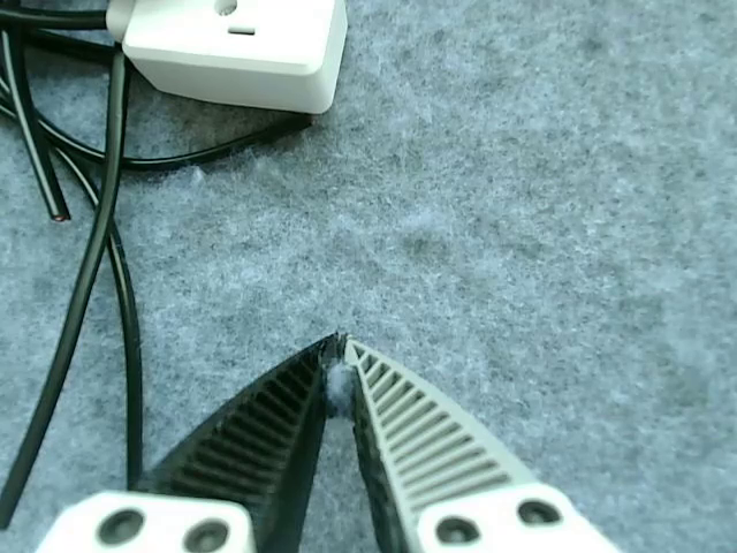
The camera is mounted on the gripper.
Q: Check whether point [131, 181] lies at a greater depth than the white socket block located at [236, 45].
A: Yes.
Q: Distance from camera to point [111, 192]: does it exceed 70 mm?
A: Yes.
Q: For this image, determine the depth of point [501, 288]. Reply in plain English.
A: The picture puts point [501, 288] at a depth of 152 mm.
Q: Guess how far point [213, 236] is from the lens. Reply in plain English.
A: In camera coordinates, point [213, 236] has a depth of 160 mm.
Q: Estimate how far from the lens point [618, 302] is. Reply in plain English.
A: The picture puts point [618, 302] at a depth of 150 mm.
Q: What distance separates point [568, 201] from the camera? Reply in plain English.
A: Point [568, 201] appears at a camera distance of 154 mm.
